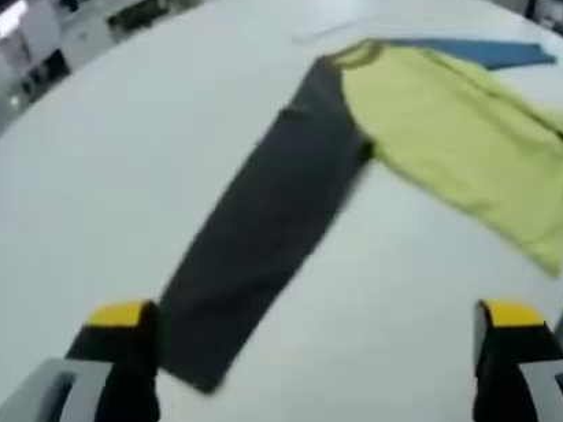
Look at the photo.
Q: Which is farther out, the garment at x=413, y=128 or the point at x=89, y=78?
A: The more distant is the point at x=89, y=78.
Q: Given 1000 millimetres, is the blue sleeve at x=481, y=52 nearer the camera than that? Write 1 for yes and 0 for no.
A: 1
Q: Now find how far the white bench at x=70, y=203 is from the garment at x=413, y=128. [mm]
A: roughly 480 millimetres
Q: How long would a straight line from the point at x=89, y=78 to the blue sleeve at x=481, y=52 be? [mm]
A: About 958 millimetres.
